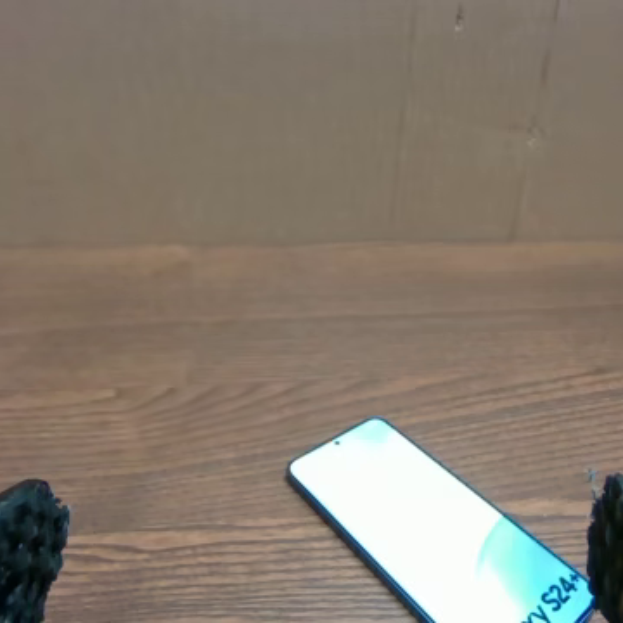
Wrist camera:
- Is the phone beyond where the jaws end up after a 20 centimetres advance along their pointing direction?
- No
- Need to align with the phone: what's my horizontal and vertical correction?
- Right: 6.5 centimetres, down: 15.9 centimetres
